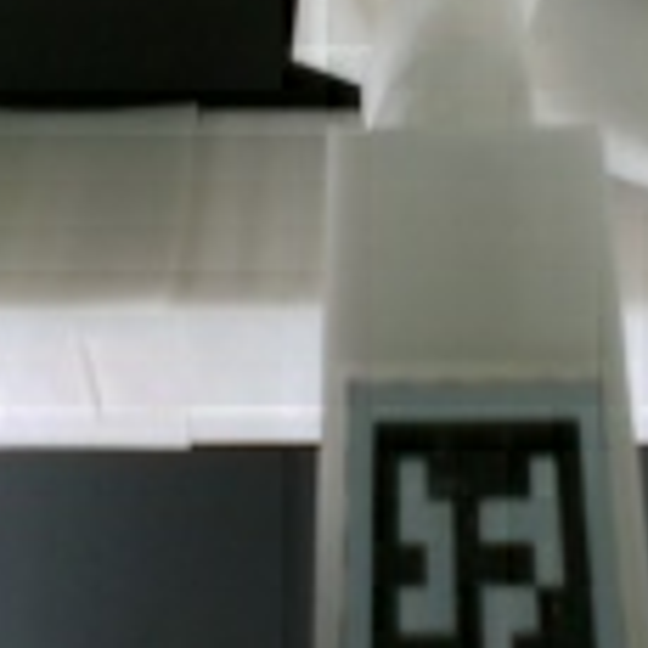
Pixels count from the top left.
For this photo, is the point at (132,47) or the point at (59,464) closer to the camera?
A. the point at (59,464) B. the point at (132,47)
B. the point at (132,47)
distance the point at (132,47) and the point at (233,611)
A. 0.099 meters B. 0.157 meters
A. 0.099 meters
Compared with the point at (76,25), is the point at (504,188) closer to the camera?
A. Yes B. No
A. Yes
